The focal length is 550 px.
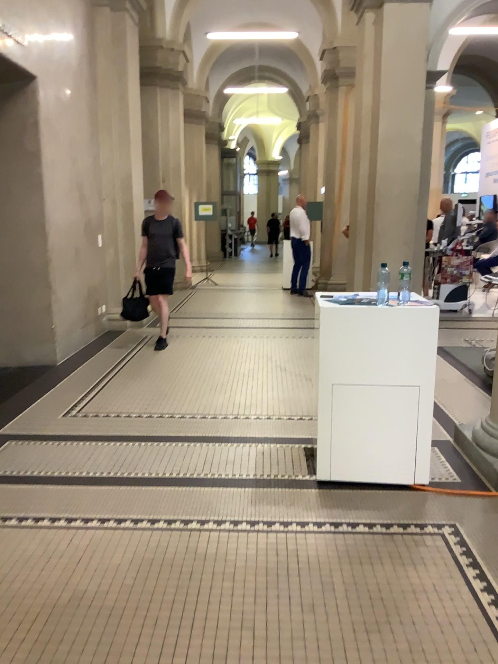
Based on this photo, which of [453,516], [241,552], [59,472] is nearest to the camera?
[241,552]

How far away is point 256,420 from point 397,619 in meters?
2.15

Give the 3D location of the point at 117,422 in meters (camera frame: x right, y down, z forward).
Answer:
(-0.95, 0.71, 4.01)

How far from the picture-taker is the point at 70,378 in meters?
4.99

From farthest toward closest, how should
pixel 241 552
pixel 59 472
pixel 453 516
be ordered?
pixel 59 472 > pixel 453 516 > pixel 241 552

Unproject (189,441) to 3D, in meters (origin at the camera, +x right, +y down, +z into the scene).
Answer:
(-0.39, 0.77, 3.67)

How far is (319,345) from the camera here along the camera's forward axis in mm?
2898

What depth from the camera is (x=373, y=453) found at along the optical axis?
9.69 ft

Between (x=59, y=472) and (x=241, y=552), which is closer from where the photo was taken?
(x=241, y=552)

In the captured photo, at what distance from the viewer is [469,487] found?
3.02 meters

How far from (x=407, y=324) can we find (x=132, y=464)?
1793 millimetres

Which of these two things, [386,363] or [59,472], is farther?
[59,472]

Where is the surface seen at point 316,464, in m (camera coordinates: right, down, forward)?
(0.38, 0.77, 3.05)

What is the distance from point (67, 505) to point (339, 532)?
1372mm

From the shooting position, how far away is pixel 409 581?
2230mm

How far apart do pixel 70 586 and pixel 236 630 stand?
71 cm

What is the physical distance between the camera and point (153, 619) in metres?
2.02

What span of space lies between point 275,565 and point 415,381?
1.17 m

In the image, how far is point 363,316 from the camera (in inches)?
112

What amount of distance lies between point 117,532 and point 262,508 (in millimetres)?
719

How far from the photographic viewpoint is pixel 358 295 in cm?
302

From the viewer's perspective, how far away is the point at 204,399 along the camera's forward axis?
4504 millimetres
